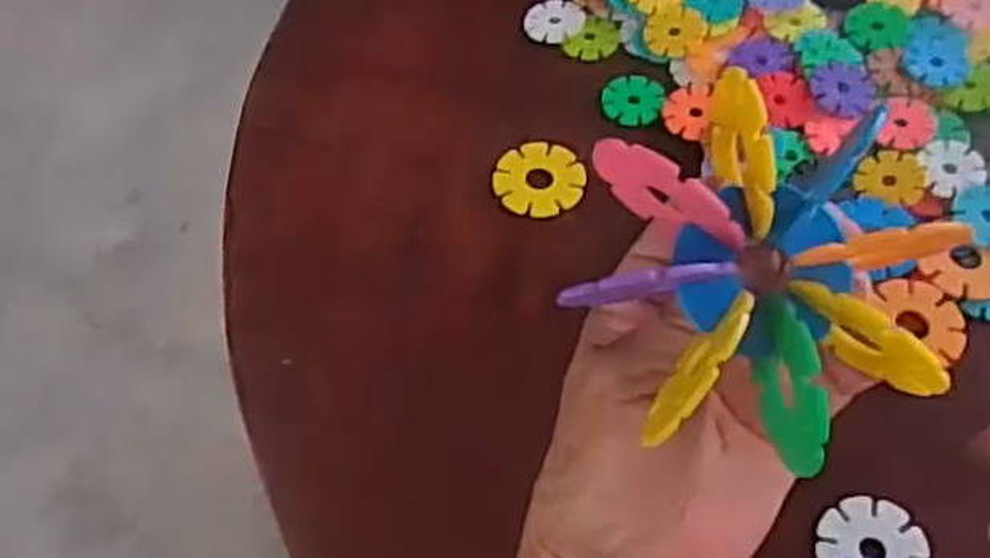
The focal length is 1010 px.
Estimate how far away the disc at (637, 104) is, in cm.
51.6
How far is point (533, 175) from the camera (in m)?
0.49
